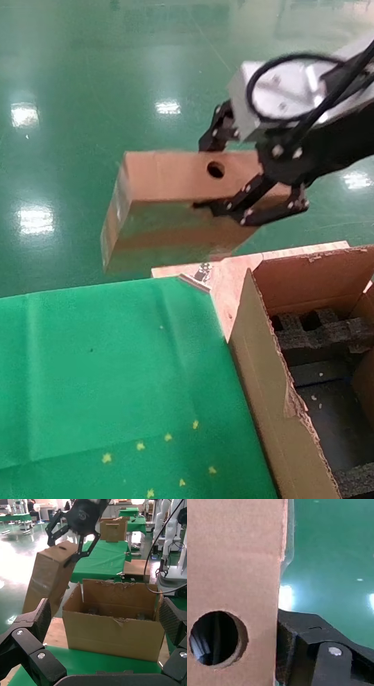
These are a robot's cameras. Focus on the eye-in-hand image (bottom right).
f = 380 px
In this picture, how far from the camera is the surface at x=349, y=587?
891 mm.

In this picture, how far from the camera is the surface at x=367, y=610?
916 mm.

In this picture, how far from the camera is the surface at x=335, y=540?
883 mm.

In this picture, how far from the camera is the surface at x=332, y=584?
864 mm.

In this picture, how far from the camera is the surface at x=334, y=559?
876 mm.

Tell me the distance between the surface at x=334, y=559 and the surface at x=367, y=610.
138 mm.

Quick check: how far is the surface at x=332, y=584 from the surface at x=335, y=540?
97 mm.

